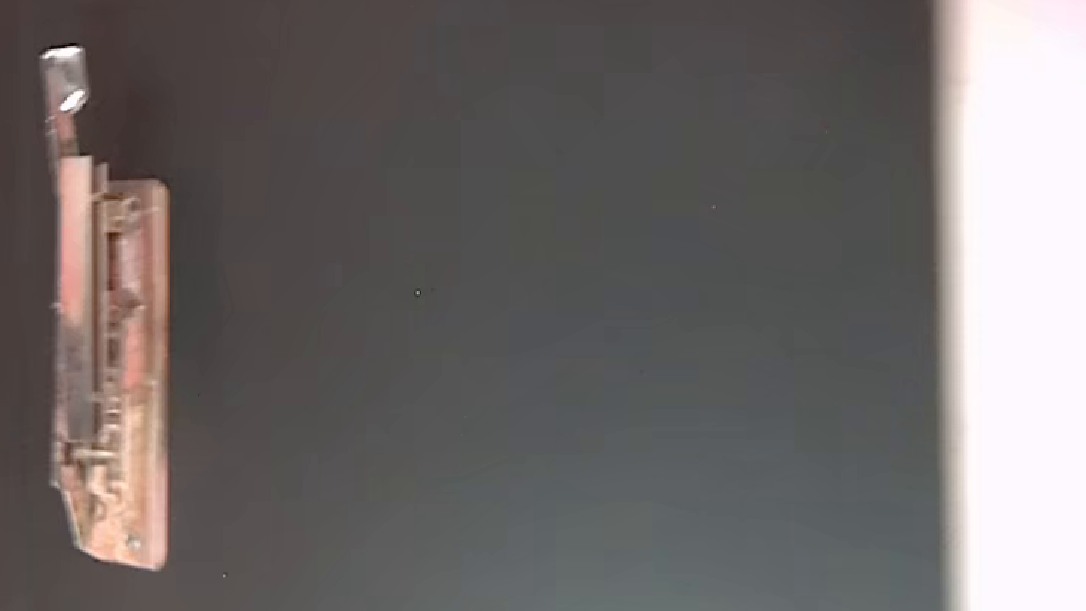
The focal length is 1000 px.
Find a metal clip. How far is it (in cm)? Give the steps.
Position in the image: (115, 213)
Edges: (54, 309), (167, 306)
Apparent size = √((167 − 54)² + (309 − 306)²) = 113 px
Actual size ≈ 3.0 cm
Distance = focal length × actual size ÷ apparent size = 1000 × 3.0 ÷ 113 = 26.5 cm
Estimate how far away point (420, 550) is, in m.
0.242
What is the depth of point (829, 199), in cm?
20.5
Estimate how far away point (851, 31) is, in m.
0.204
